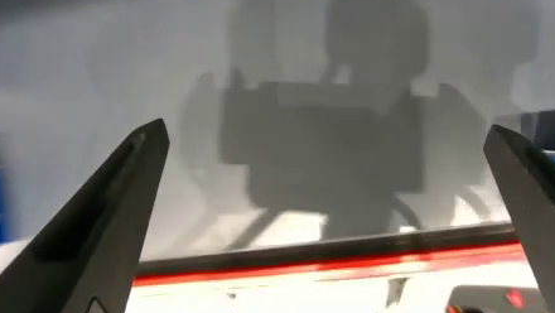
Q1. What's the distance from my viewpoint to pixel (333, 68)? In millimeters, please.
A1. 183 millimeters

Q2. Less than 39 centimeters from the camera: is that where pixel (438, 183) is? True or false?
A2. true

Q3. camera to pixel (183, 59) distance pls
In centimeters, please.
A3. 19.8 centimeters

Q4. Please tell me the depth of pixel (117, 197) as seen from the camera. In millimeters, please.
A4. 98 millimeters

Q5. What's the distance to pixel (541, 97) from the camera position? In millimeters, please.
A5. 167 millimeters

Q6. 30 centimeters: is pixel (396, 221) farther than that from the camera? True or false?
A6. false

